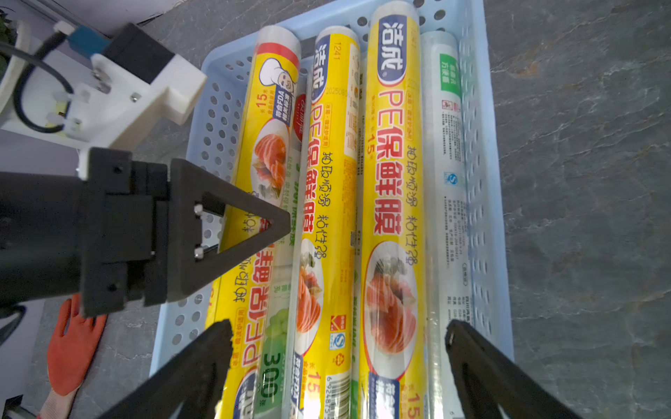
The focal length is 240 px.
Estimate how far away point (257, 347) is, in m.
0.161
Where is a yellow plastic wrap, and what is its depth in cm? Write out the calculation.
Location: (393, 218)
Opposite edges: (363, 209), (423, 210)
Size in the image = √((423 - 363)² + (210 - 209)²) = 60 px
Actual size ≈ 3.8 cm
Depth = focal length × actual size / size in the image = 240 × 3.8 / 60 = 15.2 cm
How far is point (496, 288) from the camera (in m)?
0.115
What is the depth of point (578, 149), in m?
0.180
